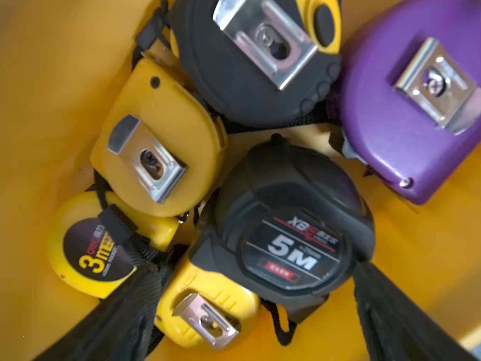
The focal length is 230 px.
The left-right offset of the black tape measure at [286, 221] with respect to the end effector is 1.4 centimeters right.
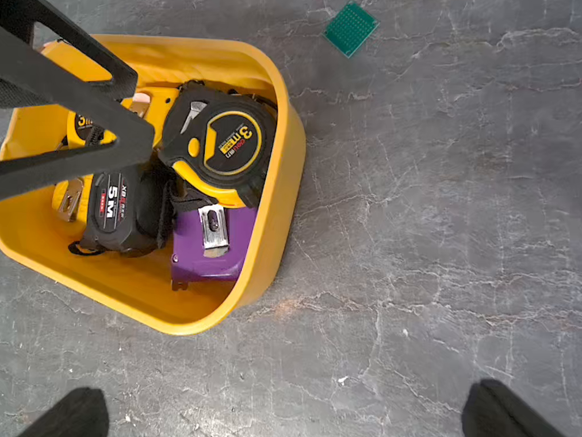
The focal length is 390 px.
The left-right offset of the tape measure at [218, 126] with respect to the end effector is 4.4 centimeters left.
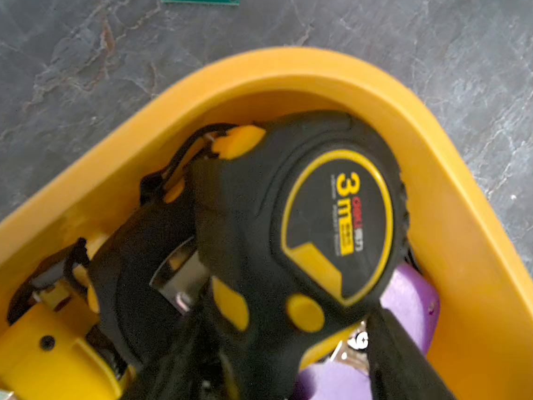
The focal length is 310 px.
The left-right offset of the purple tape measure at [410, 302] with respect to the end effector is 5.3 centimeters right.
